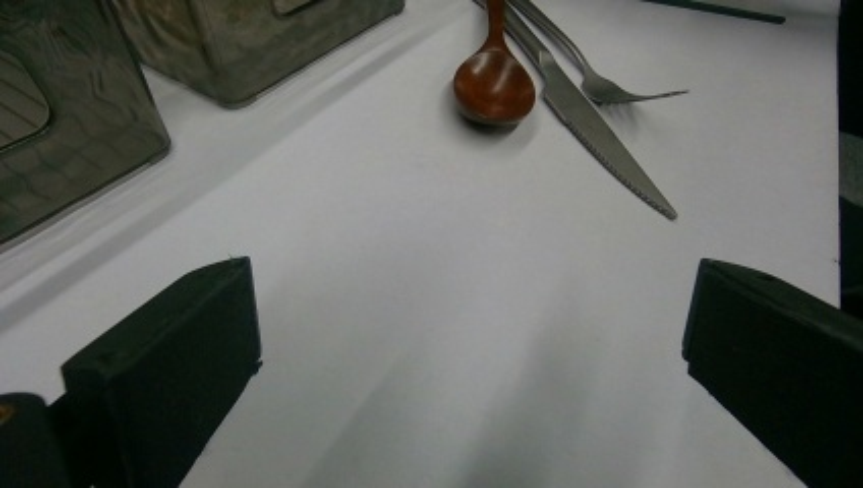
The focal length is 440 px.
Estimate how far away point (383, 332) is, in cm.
14.8
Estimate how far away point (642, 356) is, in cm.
15.0
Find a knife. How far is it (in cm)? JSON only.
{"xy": [564, 98], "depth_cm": 23.6}
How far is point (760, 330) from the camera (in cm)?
7.1
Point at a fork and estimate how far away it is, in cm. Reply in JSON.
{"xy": [601, 88], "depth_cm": 24.4}
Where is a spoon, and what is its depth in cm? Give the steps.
Pixel: (493, 86)
Edge pixels: (453, 79), (513, 58)
Span in pixels = √((513 - 453)² + (79 - 58)²) = 64 px
Physical span ≈ 3.2 cm
Distance = focal length × physical span / span in pixels = 440 × 3.2 / 64 = 22.0 cm
